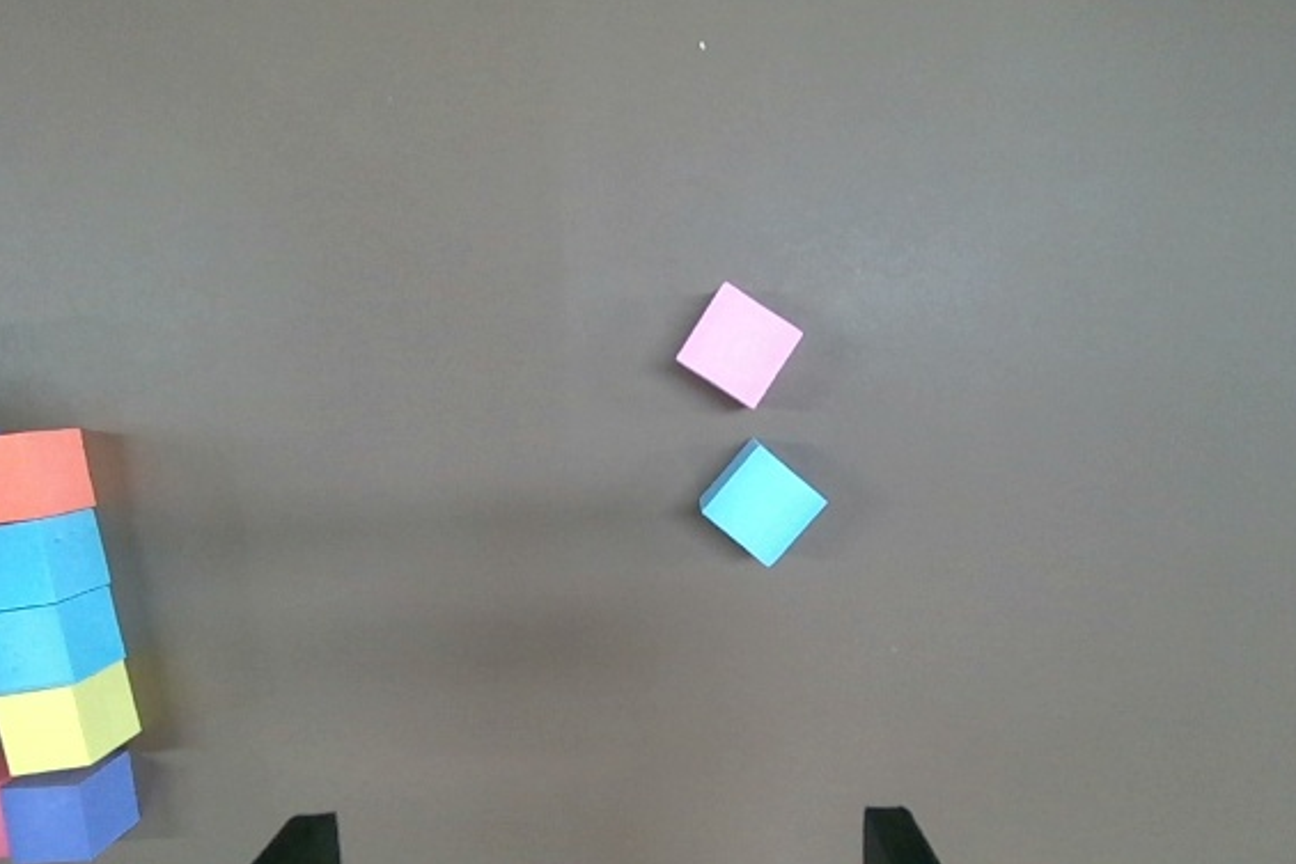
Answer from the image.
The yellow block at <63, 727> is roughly 5.8 centimeters across.
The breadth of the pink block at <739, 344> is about 6.0 centimeters.
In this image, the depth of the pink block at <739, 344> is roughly 58.1 centimeters.
